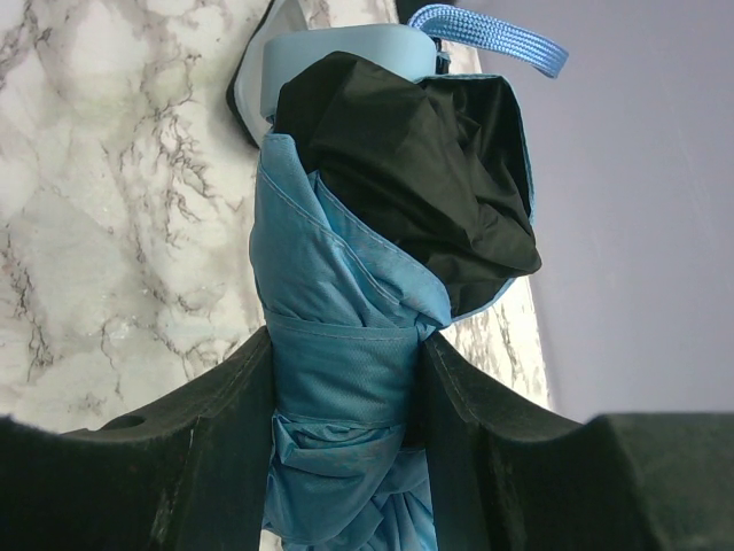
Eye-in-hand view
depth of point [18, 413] 277 millimeters
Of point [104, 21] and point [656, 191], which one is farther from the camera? point [656, 191]
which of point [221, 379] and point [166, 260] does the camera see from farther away point [166, 260]
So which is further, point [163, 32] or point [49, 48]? point [163, 32]
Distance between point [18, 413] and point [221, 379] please 266 millimeters
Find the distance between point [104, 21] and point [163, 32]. 48 millimeters
